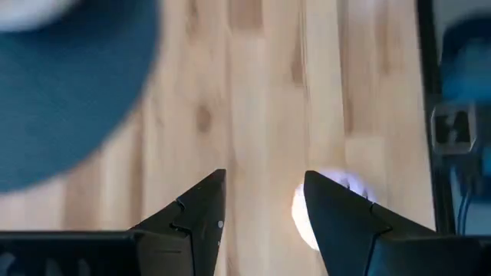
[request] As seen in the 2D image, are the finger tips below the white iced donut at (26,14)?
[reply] yes
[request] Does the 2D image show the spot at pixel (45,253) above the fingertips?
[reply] no
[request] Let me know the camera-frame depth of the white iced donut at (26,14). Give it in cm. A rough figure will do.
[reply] 25
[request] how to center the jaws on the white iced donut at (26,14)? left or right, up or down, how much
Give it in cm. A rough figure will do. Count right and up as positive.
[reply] -24, 9
